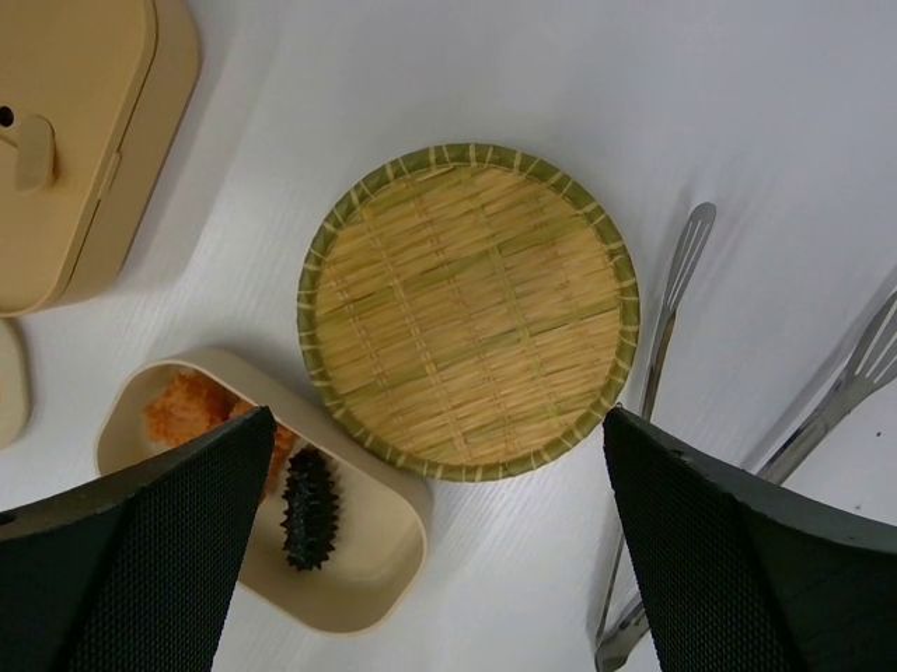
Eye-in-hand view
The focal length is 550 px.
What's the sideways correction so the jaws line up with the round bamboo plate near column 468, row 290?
Right by 1.5 centimeters.
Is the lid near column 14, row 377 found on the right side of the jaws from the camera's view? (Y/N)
N.
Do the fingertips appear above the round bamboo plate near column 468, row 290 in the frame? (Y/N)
N.
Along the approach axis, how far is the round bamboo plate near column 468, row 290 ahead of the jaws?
13.0 centimeters.
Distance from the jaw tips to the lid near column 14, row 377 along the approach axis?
11.5 centimeters.
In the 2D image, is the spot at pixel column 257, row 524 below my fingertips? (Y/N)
Y.
